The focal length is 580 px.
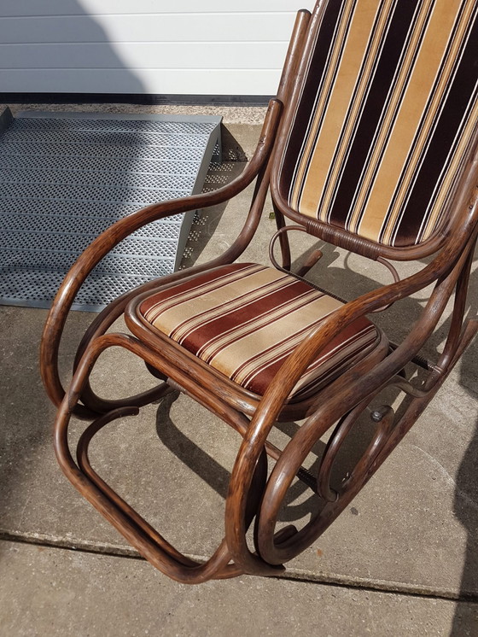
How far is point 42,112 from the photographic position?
3.14m

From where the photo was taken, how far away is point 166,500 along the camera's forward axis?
159 centimetres

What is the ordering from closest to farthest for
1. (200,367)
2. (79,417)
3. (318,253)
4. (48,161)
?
(200,367) < (79,417) < (318,253) < (48,161)

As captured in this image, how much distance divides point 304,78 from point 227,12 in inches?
50.8

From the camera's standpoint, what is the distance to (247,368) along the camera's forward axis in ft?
4.04

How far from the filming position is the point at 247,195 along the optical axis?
2.79 metres

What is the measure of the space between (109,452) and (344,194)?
100cm

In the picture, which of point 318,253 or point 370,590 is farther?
point 318,253

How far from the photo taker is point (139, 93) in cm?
302

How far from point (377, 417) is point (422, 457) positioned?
425mm

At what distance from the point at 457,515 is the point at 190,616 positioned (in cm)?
73

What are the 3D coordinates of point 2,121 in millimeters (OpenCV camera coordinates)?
(-1231, -1026, 3047)

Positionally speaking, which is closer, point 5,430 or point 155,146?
point 5,430

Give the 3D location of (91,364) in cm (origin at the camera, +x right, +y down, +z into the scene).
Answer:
(-34, 11, 135)

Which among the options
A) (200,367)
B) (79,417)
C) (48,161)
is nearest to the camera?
(200,367)

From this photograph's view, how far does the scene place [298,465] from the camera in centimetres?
109

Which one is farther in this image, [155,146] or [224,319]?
[155,146]

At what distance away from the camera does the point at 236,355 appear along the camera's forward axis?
1264 mm

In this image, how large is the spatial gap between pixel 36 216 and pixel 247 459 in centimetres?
192

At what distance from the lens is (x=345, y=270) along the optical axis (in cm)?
235

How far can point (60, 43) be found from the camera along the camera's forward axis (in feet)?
9.66

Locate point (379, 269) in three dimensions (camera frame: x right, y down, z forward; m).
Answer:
(0.56, -0.20, 2.34)

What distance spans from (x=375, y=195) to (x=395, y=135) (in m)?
0.16
